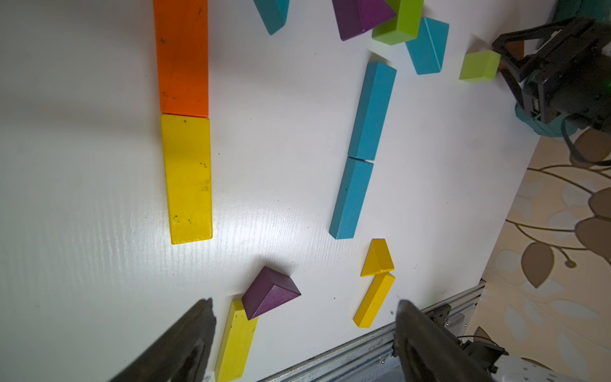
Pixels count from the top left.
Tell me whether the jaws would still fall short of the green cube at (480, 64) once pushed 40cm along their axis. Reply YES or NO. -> NO
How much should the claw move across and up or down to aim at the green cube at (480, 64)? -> right by 22.6cm / up by 10.0cm
